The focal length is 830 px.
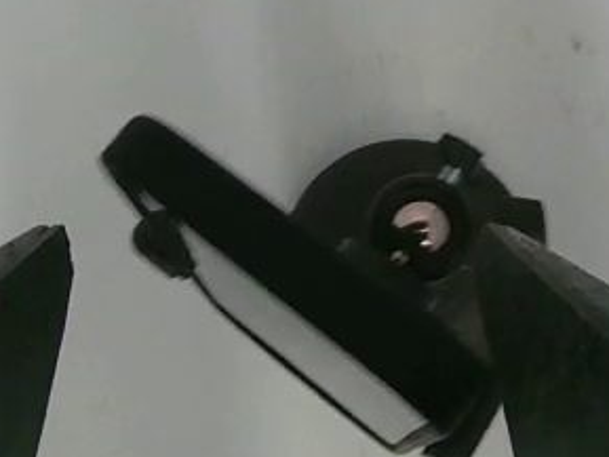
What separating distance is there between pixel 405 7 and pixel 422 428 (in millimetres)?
287

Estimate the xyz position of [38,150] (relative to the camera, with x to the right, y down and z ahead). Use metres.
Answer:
(-0.131, -0.039, 0.402)

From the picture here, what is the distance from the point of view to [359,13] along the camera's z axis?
39.5 centimetres

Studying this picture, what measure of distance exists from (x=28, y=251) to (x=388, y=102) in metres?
0.282

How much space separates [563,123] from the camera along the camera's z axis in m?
0.381

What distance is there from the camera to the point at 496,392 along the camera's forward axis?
0.454 ft

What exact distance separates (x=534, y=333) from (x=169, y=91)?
12.13 inches

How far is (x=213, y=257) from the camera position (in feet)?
0.499

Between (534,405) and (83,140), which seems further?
(83,140)

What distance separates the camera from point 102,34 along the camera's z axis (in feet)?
1.330

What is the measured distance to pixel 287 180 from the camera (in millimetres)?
389

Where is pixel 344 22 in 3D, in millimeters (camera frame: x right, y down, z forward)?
(19, -101, 395)

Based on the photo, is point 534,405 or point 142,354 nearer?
point 534,405

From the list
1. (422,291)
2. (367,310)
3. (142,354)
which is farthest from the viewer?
(142,354)

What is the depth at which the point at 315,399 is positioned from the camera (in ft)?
1.236

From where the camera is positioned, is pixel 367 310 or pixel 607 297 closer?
pixel 607 297

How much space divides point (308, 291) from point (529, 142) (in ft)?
0.875

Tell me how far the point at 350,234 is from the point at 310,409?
0.262 ft

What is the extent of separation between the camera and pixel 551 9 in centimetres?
38.7

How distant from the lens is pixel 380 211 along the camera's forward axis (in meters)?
0.368

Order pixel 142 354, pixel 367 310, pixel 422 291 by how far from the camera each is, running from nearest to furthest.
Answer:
pixel 367 310
pixel 422 291
pixel 142 354

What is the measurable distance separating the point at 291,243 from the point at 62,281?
40 millimetres

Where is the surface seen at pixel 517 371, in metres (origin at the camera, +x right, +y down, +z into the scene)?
(0.032, 0.021, 0.128)
